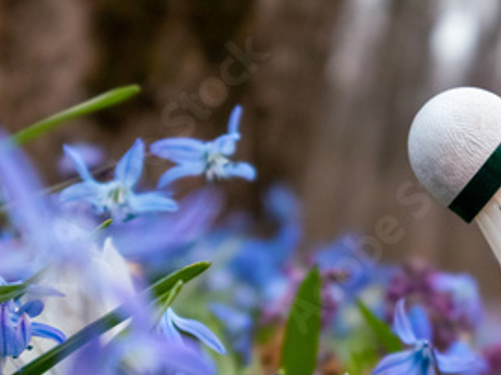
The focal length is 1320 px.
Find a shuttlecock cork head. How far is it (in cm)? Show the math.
Pixel: (468, 147)
Edges: (435, 197), (500, 99)
Size in pixels = sqrt((500 - 435)**2 + (197 - 99)**2) = 118 px
Physical size ~ 2.5 cm
Depth = focal length * physical size / size in pixels = 1320 * 2.5 / 118 = 28.0 cm
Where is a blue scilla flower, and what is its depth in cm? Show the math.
Pixel: (115, 188)
Edges: (62, 192), (177, 205)
Size in pixels = sqrt((177 - 62)**2 + (205 - 192)**2) = 116 px
Physical size ~ 2.8 cm
Depth = focal length * physical size / size in pixels = 1320 * 2.8 / 116 = 31.9 cm
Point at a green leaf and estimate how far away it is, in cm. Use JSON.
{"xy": [91, 333], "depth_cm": 23.0}
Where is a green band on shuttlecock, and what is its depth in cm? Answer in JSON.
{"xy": [496, 169], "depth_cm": 27.9}
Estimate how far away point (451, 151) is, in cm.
27.8
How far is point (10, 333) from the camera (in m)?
0.27
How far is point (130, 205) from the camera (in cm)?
31.9
